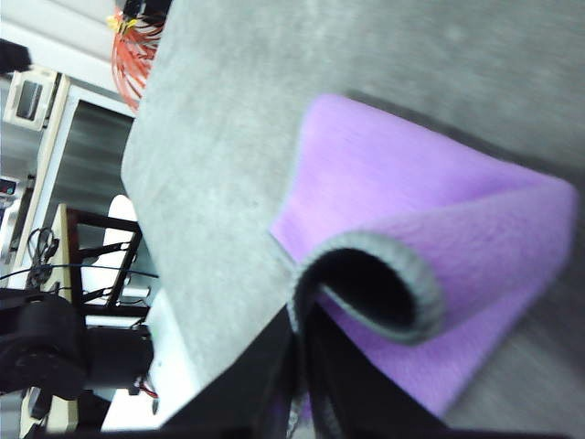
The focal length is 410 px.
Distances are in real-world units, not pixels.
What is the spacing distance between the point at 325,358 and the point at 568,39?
156 mm

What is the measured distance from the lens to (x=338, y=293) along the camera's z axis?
114 mm

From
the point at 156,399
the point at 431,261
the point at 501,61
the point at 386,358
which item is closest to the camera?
the point at 431,261

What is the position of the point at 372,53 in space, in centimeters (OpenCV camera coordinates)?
(4.4, -9.9, 25.1)

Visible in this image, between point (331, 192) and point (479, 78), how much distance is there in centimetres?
9.5

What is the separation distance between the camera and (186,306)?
0.39 meters

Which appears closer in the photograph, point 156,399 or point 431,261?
point 431,261

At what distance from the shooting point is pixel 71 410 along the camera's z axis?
2.341 feet

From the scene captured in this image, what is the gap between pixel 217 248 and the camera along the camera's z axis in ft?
1.21

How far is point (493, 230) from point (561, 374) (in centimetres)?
6.1

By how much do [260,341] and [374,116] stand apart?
0.15 m

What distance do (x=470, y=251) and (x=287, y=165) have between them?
204 mm

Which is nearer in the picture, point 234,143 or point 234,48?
point 234,143

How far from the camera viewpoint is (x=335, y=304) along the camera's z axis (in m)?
0.12

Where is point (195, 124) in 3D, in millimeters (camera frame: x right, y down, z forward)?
(-121, -108, 477)

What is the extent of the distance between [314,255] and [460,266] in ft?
0.13

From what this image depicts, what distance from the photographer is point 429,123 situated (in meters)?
0.20

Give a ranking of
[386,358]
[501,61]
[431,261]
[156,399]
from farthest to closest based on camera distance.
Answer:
1. [156,399]
2. [501,61]
3. [386,358]
4. [431,261]

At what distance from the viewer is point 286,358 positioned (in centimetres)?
9.4

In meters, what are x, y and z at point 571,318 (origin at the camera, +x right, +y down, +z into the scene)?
(0.092, 0.034, 0.140)

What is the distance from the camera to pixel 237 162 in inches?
14.57

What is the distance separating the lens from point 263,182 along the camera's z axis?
12.80 inches

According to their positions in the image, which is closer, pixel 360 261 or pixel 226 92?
pixel 360 261
